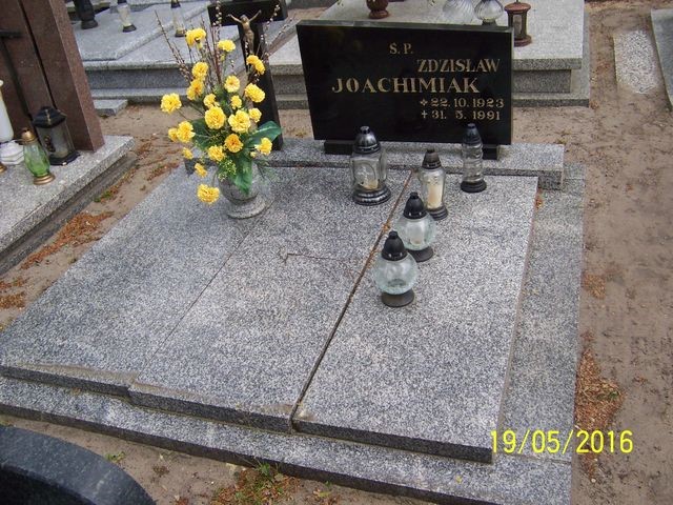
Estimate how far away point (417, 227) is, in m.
2.167
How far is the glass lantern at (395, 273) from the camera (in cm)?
204.2
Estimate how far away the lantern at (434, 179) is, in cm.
243.7
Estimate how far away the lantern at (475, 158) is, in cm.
258.5
